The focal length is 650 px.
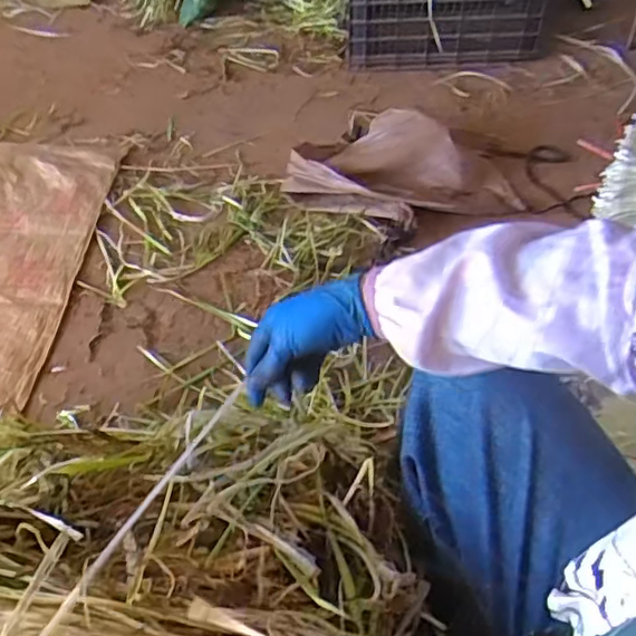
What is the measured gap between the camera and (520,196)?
1287 millimetres

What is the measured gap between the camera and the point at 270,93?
162.8cm

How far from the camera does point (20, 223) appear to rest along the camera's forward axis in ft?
4.208

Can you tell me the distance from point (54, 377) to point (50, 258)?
0.287 meters

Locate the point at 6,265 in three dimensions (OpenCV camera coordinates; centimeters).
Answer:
(-59.2, -10.1, 121.0)

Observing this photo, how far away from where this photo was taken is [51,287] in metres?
1.171

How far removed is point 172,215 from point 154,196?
71 mm

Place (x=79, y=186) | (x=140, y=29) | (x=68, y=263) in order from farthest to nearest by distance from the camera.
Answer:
(x=140, y=29)
(x=79, y=186)
(x=68, y=263)

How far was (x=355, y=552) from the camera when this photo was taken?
53.6 cm

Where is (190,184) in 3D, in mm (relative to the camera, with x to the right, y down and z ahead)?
(-271, -283, 1369)

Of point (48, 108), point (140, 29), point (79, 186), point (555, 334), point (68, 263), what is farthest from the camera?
point (140, 29)

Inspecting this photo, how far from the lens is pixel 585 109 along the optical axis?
1.516m

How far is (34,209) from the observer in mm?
1310

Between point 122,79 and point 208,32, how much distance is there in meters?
0.338

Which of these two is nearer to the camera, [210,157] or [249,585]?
[249,585]

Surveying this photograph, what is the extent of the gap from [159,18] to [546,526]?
1790mm

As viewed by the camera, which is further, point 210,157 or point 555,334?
point 210,157

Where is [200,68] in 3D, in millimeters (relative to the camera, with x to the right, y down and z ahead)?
(-312, -659, 1712)

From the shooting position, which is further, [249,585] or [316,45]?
[316,45]

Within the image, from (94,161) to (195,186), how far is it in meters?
0.245

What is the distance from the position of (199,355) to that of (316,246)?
1.060 feet

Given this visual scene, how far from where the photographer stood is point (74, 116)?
1557 millimetres

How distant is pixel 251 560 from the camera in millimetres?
485
